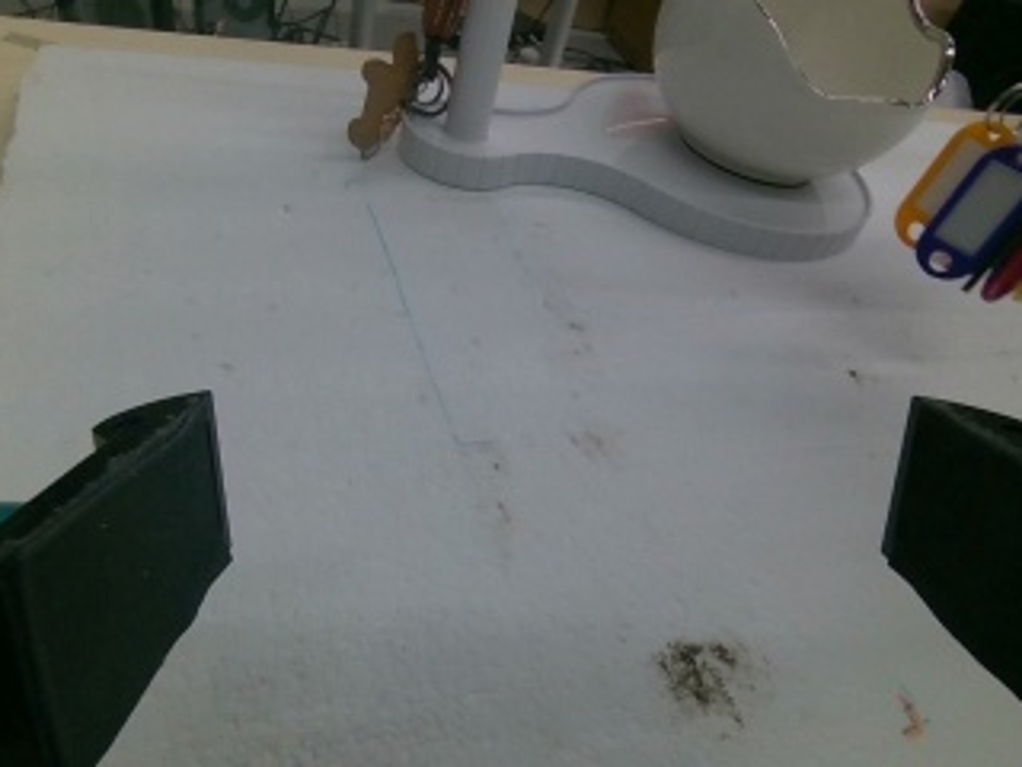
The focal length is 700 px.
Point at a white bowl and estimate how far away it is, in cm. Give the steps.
Pixel: (780, 81)
Endpoints: (662, 92), (940, 92)
Apparent size = 940 - 662 = 278 px
True size ≈ 12.5 cm
Depth = focal length · true size / apparent size = 700 · 12.5 / 278 = 31.5 cm
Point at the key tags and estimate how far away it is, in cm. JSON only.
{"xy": [998, 202], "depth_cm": 24.9}
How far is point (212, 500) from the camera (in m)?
0.085
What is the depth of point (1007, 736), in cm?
17.6
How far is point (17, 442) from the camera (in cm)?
17.6
